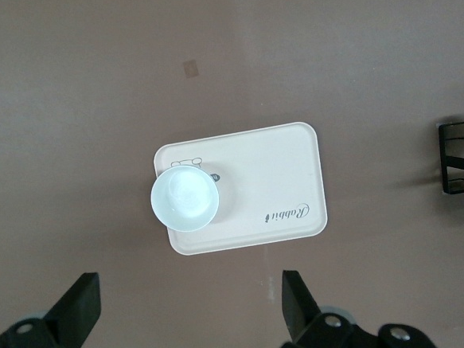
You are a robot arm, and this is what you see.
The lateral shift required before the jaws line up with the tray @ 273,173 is 125mm to the right.
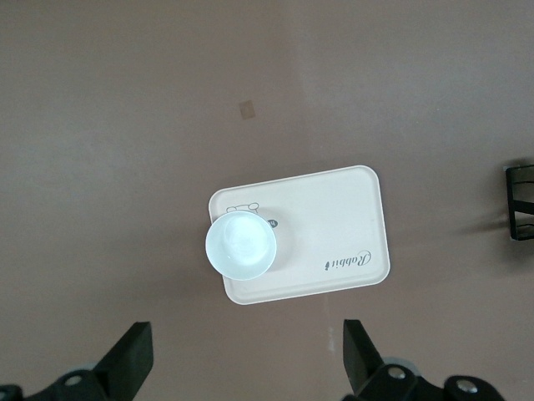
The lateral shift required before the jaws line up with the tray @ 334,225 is 126mm to the right.
